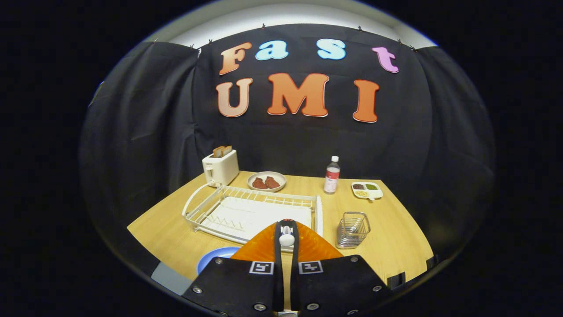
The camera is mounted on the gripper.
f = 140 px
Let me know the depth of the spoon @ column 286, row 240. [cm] Its depth is about 10.3 cm.
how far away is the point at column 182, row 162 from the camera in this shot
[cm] It's about 80.5 cm away.
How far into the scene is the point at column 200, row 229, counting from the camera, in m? It's 0.346 m away.
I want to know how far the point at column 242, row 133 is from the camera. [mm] The camera is 872 mm from the point at column 242, row 133.
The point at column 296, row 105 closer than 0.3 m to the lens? no
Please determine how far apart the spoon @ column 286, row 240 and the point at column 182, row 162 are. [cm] My estimate is 100.3 cm.
